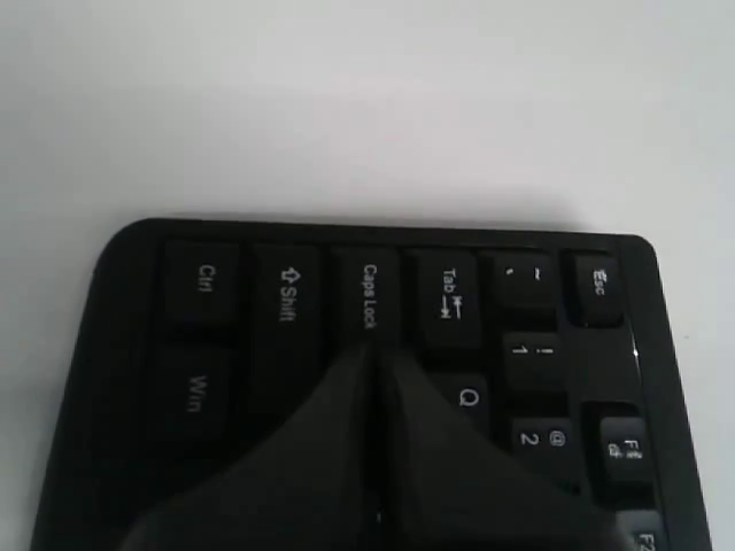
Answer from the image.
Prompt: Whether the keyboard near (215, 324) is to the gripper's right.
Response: no

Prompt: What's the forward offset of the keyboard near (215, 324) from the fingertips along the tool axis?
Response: 0.4 in

